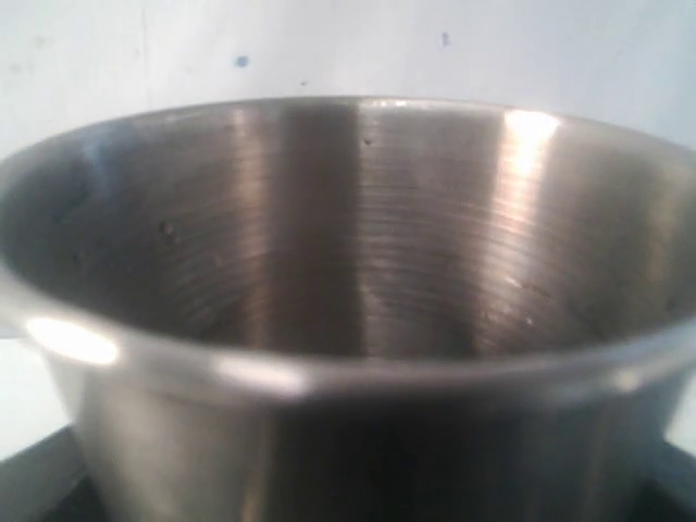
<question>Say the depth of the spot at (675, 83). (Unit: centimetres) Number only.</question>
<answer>51.4</answer>
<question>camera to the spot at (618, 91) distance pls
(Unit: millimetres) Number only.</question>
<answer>504</answer>
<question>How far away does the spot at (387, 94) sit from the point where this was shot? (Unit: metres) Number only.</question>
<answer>0.460</answer>
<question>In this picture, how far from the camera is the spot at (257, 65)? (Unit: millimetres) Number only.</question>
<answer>426</answer>
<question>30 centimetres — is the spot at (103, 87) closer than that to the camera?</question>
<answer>no</answer>
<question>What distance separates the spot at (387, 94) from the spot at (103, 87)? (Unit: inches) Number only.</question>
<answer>8.8</answer>
